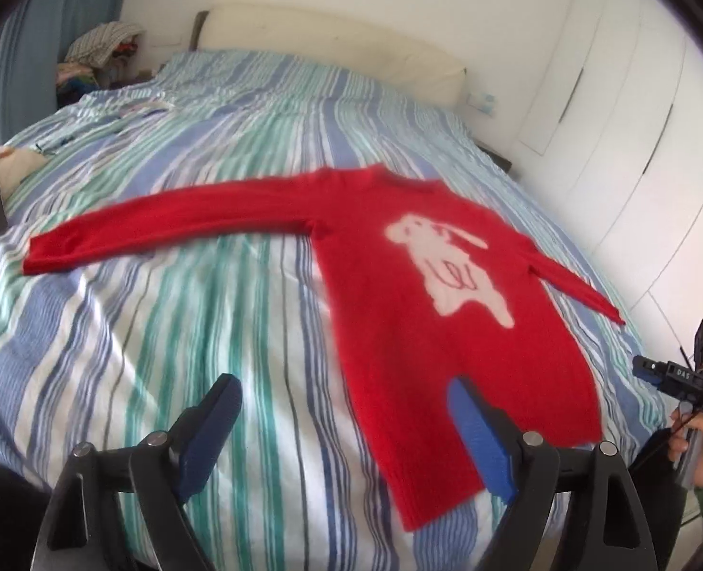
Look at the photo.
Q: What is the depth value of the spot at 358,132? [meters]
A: The estimated depth of the spot at 358,132 from the camera is 0.755 m.
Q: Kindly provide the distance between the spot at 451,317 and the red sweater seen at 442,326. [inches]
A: The distance from the spot at 451,317 to the red sweater seen at 442,326 is 0.8 in.
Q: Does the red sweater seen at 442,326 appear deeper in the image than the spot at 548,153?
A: No
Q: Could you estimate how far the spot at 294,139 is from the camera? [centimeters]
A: From where the picture was taken, the spot at 294,139 is about 54.4 cm away.
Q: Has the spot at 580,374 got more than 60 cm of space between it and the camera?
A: No
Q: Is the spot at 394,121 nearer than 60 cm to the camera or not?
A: No
